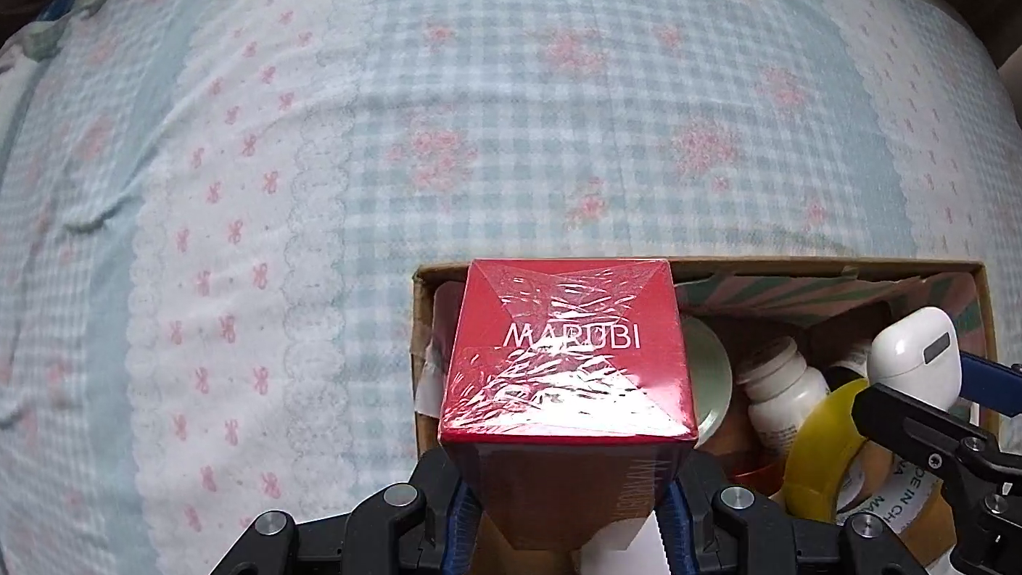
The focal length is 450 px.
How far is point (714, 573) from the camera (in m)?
0.062
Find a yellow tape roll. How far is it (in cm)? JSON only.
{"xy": [825, 444], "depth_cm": 18.3}
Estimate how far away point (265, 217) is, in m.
0.222
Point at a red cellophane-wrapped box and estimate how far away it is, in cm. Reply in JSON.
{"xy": [568, 418], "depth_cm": 6.7}
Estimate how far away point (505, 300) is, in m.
0.080
